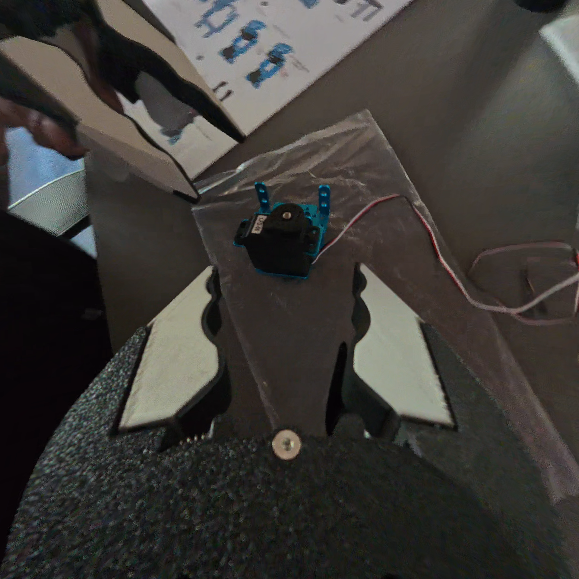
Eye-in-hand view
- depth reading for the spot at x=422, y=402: 6.3 centimetres
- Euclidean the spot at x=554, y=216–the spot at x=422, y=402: 22.2 centimetres
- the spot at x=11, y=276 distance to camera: 17.5 centimetres
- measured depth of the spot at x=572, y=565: 14.6 centimetres
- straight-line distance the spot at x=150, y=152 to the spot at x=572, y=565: 34.8 centimetres
